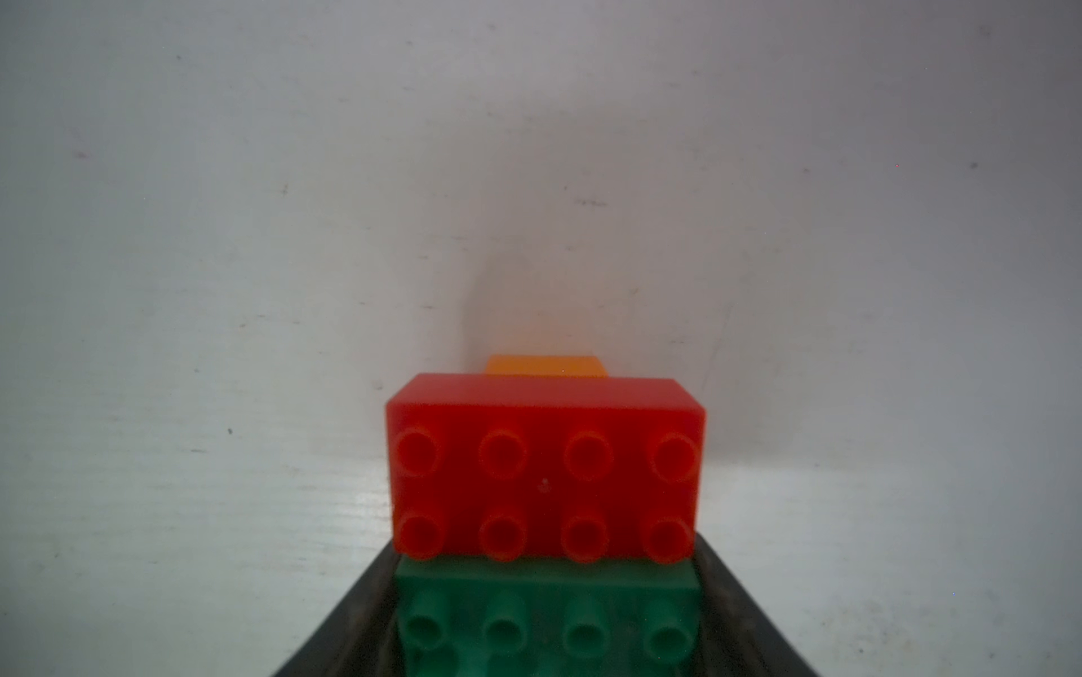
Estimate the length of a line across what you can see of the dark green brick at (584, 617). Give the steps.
True span ≈ 5.5 cm
Opposite edges: (397, 617), (701, 617)
Span in pixels = 701 − 397 = 304 px
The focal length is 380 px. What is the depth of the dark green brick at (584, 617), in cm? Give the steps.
Distance from the camera = focal length × true span / span in pixels = 380 × 5.5 / 304 = 6.9 cm
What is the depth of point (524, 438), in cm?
6.6
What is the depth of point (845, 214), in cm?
10.8
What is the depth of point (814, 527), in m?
0.125
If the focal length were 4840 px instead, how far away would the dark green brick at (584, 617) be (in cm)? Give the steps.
Distance from the camera = focal length × true span / span in pixels = 4840 × 5.5 / 304 = 87.6 cm
